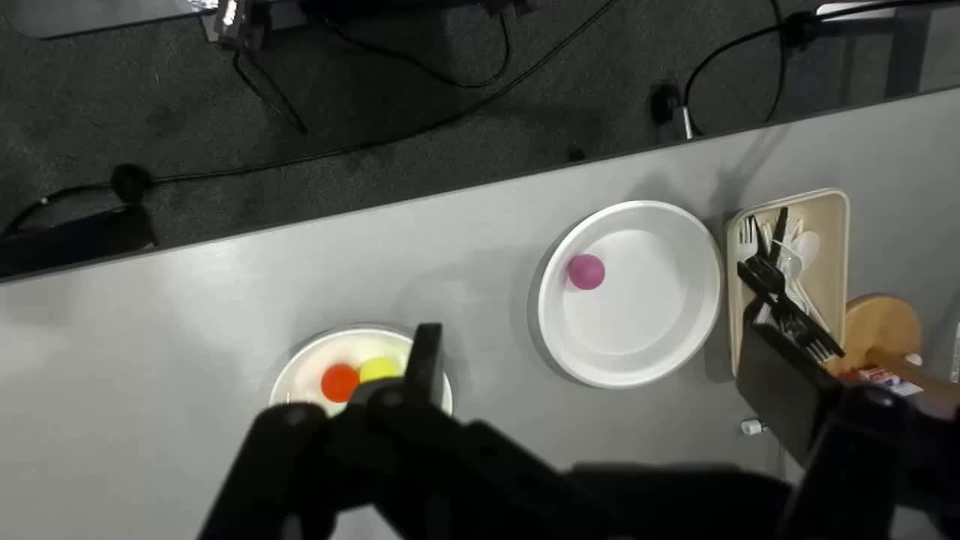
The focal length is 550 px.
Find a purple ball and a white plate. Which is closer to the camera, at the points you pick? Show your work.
Purple ball: at (585, 268), depth ≈ 59.4 cm
White plate: at (628, 328), depth ≈ 66.1 cm
Depths: 59.4 < 66.1
Closer: purple ball
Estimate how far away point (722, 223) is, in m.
0.649
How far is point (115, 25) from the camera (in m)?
0.492
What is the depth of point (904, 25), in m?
1.238
